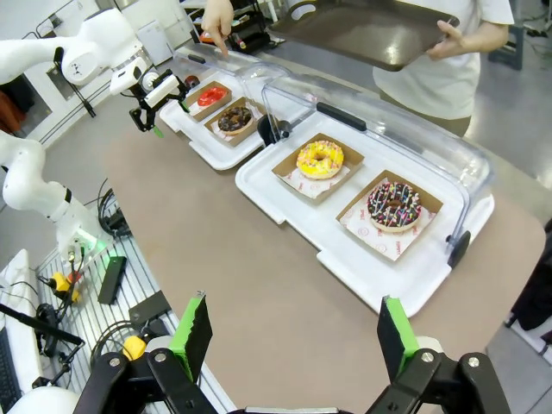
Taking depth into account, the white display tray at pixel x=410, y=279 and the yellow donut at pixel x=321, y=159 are 30 centimetres apart.
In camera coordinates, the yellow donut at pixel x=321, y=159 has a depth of 62 centimetres.
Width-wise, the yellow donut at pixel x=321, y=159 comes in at 9 centimetres.
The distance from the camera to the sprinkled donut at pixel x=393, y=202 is 50 centimetres.
